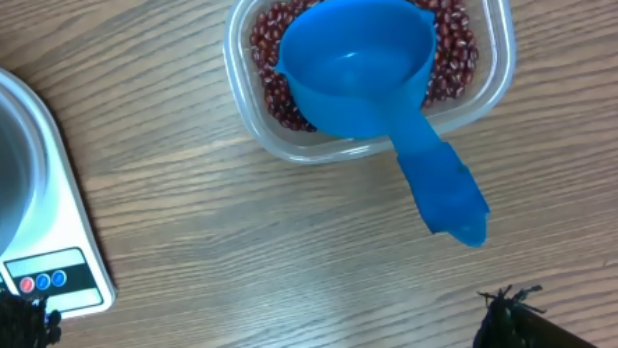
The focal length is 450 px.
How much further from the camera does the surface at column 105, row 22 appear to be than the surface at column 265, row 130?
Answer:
It's 0.050 meters deeper.
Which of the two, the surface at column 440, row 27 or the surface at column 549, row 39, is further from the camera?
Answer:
The surface at column 549, row 39 is deeper.
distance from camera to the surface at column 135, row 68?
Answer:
0.325 meters from the camera.
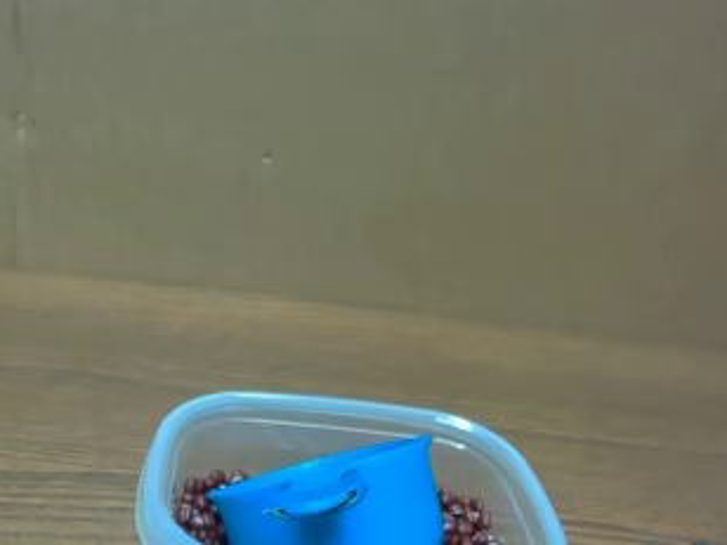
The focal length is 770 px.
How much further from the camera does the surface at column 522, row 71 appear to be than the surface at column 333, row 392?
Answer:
It's 0.099 meters deeper.
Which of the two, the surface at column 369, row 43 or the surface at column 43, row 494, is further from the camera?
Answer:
The surface at column 369, row 43 is deeper.
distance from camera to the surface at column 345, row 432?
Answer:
0.348 meters from the camera.
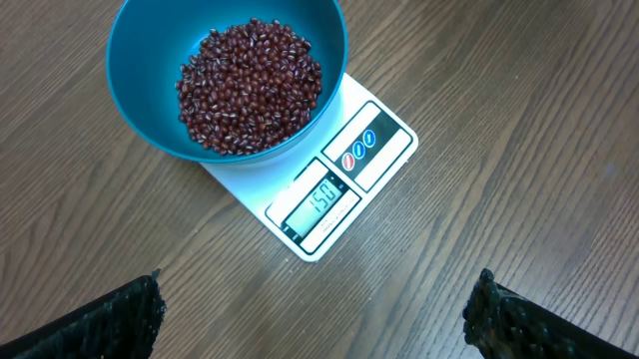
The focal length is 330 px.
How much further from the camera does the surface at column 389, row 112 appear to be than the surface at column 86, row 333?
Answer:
It's 0.229 meters deeper.
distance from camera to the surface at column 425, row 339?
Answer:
0.273 meters from the camera.
